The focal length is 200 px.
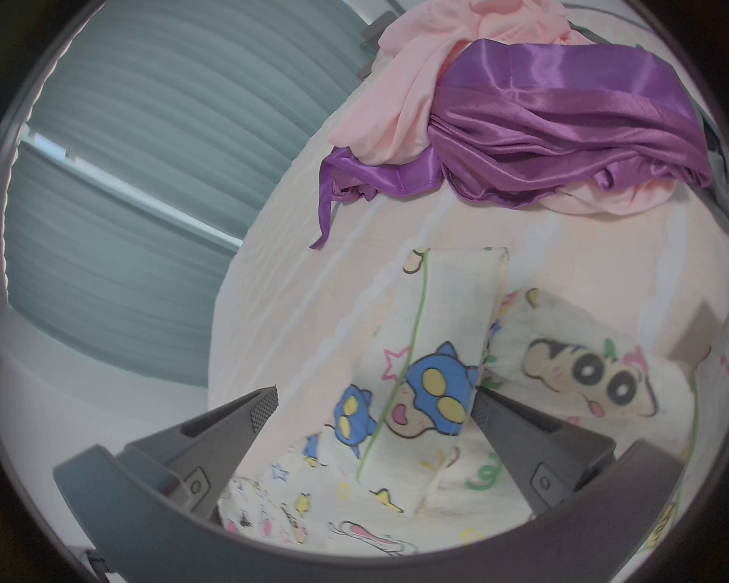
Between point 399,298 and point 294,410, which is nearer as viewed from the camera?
point 399,298

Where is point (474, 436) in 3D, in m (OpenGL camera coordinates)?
(0.053, -0.069, -0.074)

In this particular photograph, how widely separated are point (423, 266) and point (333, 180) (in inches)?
6.63

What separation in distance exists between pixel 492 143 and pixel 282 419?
294mm

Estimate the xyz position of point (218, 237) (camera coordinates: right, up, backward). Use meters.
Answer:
(-0.921, 0.345, -1.039)

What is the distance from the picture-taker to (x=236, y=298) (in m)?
0.531

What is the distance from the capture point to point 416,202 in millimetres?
155

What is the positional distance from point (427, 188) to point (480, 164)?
0.184 ft

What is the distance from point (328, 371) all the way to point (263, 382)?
14.8cm

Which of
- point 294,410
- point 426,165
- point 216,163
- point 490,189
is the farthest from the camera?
point 216,163

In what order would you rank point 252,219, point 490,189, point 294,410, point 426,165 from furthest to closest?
1. point 252,219
2. point 294,410
3. point 426,165
4. point 490,189

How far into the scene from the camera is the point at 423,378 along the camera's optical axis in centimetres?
9.2

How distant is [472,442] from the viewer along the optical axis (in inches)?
2.83

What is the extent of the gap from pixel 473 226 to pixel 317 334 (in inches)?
6.46

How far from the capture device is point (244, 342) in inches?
13.72

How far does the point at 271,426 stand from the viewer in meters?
0.197

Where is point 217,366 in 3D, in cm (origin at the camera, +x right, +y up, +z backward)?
(-46.1, -23.2, -50.6)

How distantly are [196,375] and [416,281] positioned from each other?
236.7 cm

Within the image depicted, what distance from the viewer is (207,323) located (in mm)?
1376

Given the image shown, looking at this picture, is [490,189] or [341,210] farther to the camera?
[341,210]

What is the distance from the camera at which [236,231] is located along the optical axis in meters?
1.104

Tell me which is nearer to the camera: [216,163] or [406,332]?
[406,332]

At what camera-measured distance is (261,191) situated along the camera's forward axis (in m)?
1.057
